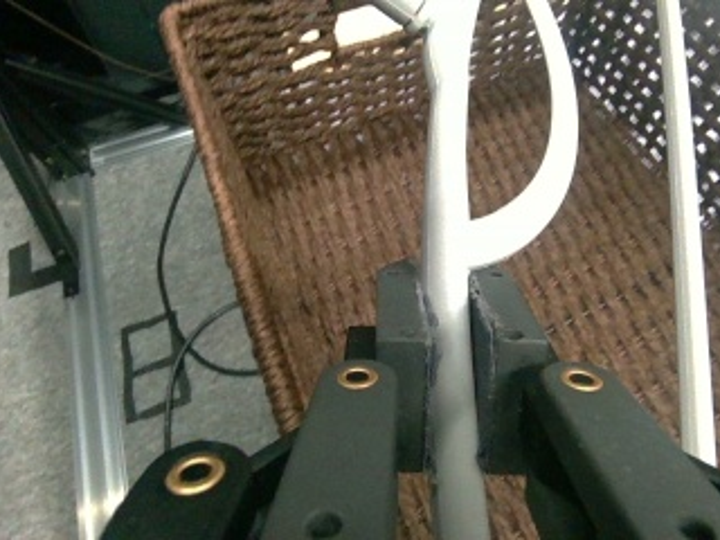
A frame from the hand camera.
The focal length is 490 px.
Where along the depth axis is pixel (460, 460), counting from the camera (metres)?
roughly 0.08 metres
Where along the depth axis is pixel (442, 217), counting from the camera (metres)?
roughly 0.11 metres
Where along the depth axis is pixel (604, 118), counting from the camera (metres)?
roughly 0.34 metres
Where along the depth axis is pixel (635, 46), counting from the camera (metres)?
roughly 0.29 metres
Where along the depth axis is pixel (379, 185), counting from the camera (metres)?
roughly 0.33 metres
